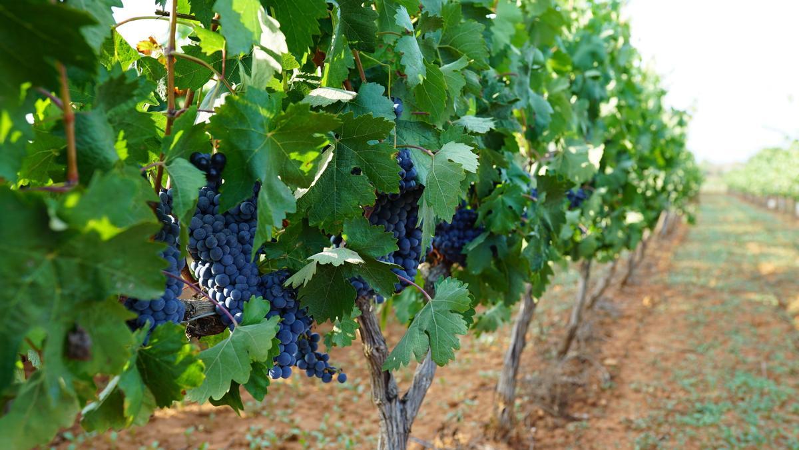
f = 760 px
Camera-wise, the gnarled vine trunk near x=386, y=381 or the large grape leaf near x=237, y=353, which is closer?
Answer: The large grape leaf
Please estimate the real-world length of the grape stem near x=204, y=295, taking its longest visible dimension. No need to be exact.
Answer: 0.09 m
